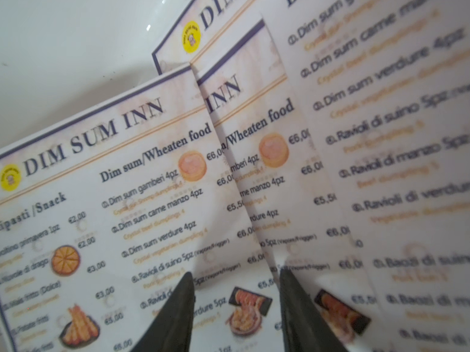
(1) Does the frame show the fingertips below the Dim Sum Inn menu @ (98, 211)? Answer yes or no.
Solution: yes
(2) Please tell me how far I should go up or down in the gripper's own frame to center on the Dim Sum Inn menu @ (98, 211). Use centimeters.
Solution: 2.4 up
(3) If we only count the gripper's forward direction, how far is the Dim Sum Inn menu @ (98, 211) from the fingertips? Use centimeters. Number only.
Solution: 1.9
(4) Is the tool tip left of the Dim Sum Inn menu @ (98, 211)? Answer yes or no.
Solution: no
